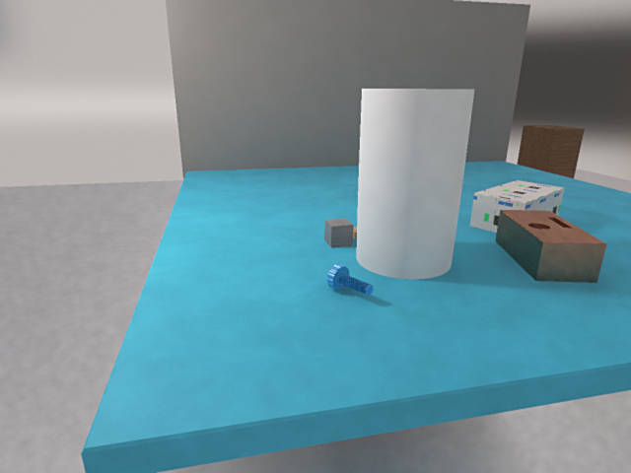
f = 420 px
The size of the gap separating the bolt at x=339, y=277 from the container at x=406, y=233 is 5.0 cm.
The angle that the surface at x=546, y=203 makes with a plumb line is 0 deg.
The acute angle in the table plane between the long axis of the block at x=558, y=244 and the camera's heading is 3 deg.
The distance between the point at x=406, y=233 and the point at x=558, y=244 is 17.6 cm.
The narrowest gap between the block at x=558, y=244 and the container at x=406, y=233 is 8.7 cm.
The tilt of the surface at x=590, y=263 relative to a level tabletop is 90 deg.
